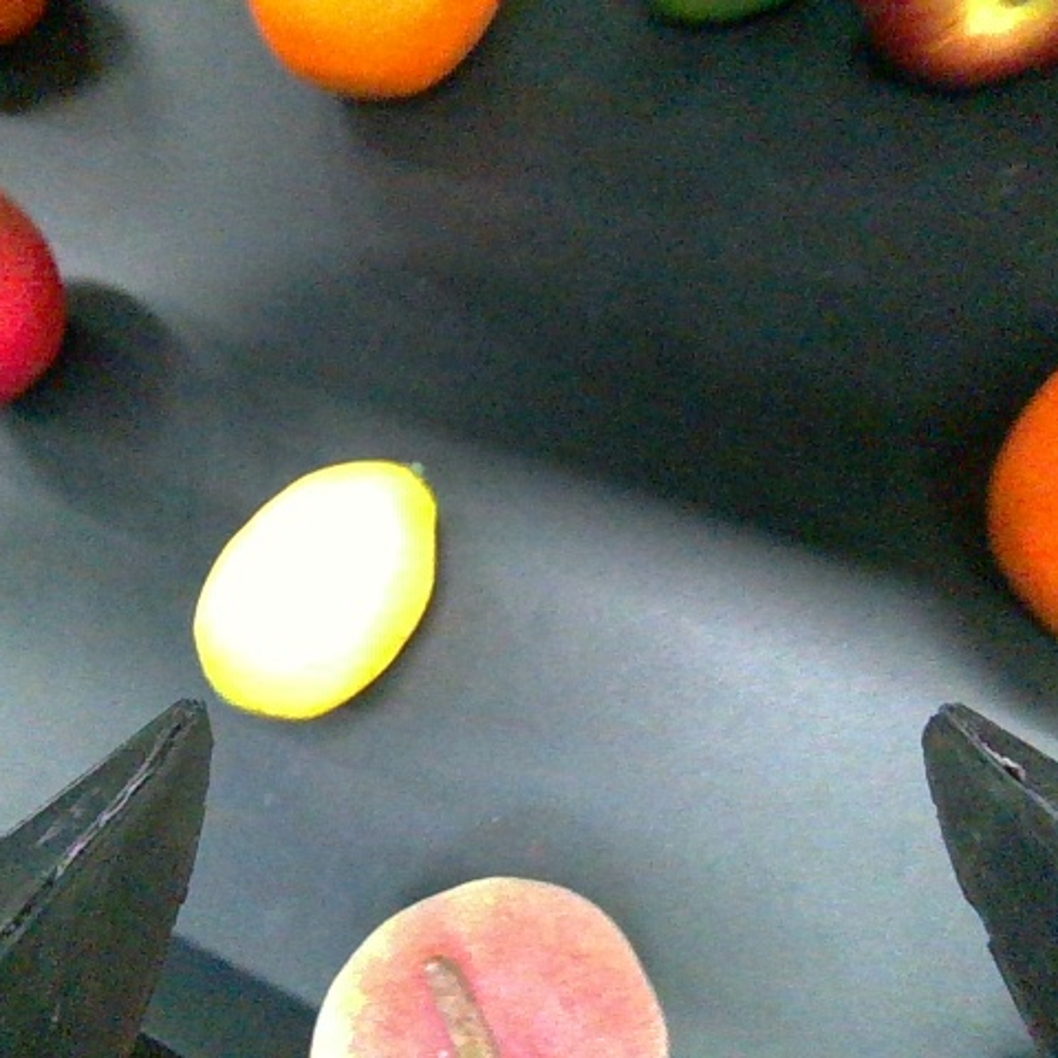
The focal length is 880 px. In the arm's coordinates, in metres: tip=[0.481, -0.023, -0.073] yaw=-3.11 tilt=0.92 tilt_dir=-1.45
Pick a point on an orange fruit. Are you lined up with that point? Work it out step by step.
Orange fruit: pixel (364, 49)
Where the gripper would land, going straight down: (579, 836)
Gap right in the picture ≈ -0.062 m
Gap up in the picture ≈ 0.238 m
Picture right, in the arm's axes = (cos(yaw), sin(yaw)) = (cos(-3.11), sin(-3.11)) = (-1.000, -0.032)
Picture up, in the arm's axes = (-sin(yaw), cos(yaw)) = (0.032, -1.000)
Move = gap right * picture right + gap up * picture up = -0.062 * (-1.000, -0.032) + 0.238 * (0.032, -1.000) = (0.070, -0.236) m
Goal = tip + move = (0.481, -0.023) + (0.070, -0.236) = (0.551, -0.259) m
Distance to move = sqrt(0.070^2 + (-0.236)^2) = 0.246 m
Lined up (within 0.02 m)? 0.246 >= 0.02, so no
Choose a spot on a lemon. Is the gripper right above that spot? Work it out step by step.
Lemon: pixel (316, 594)
Where the gripper would land, going straight down: (579, 836)
Gap right in the picture ≈ -0.068 m
Gap up in the picture ≈ 0.059 m
Picture right, in the arm's axes = (cos(yaw), sin(yaw)) = (cos(-3.11), sin(-3.11)) = (-1.000, -0.032)
Picture up, in the arm's axes = (-sin(yaw), cos(yaw)) = (0.032, -1.000)
Move = gap right * picture right + gap up * picture up = -0.068 * (-1.000, -0.032) + 0.059 * (0.032, -1.000) = (0.070, -0.057) m
Goal = tip + move = (0.481, -0.023) + (0.070, -0.057) = (0.551, -0.080) m
Distance to move = sqrt(0.070^2 + (-0.057)^2) = 0.090 m
Lined up (within 0.02 m)? 0.090 >= 0.02, so no
